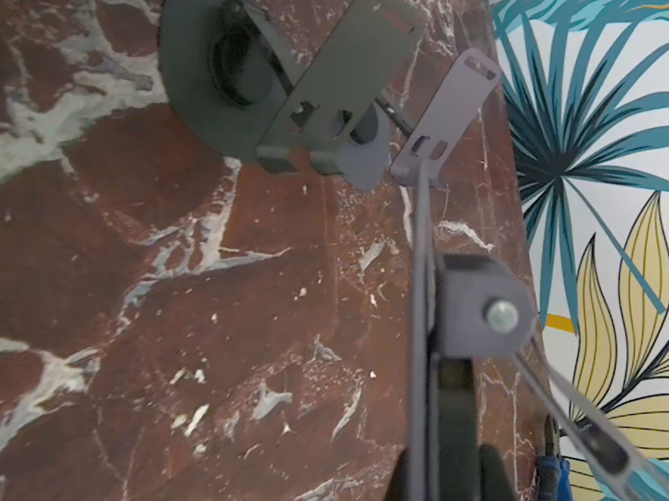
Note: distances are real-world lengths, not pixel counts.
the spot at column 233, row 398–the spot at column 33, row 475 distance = 8 cm
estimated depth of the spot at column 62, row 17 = 20 cm
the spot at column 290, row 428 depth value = 28 cm
